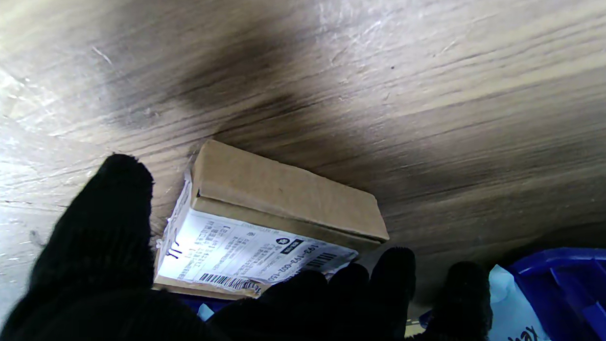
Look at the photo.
1. Work out how far the spot at pixel (533, 175) is from the camera's viewpoint.
16.5 centimeters
2. Is distance camera to the spot at pixel (510, 88) smaller than 20 centimeters? (yes/no)
yes
3. What's the distance from my viewpoint to the spot at pixel (554, 224)?
21.2 centimeters
4. distance from the spot at pixel (546, 145) to the spot at pixel (175, 193)?
20.5 centimeters
5. The spot at pixel (492, 263) to the spot at pixel (554, 224), how far?
6.6 centimeters
